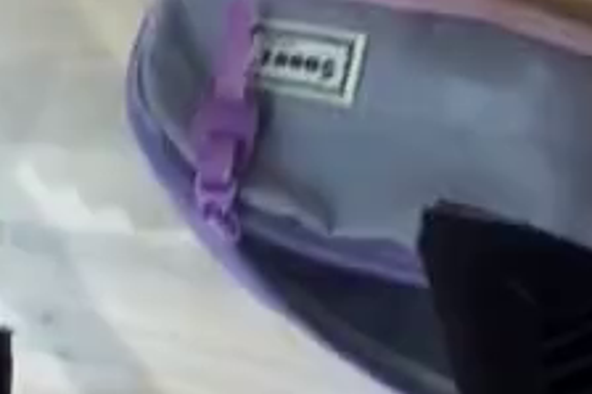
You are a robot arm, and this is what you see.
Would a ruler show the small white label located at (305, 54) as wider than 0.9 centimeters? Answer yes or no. Yes
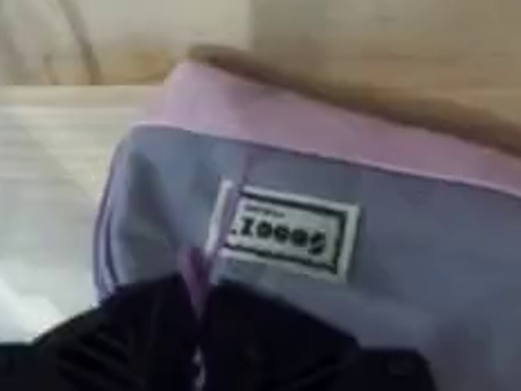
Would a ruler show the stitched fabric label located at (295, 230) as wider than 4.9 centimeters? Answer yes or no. No
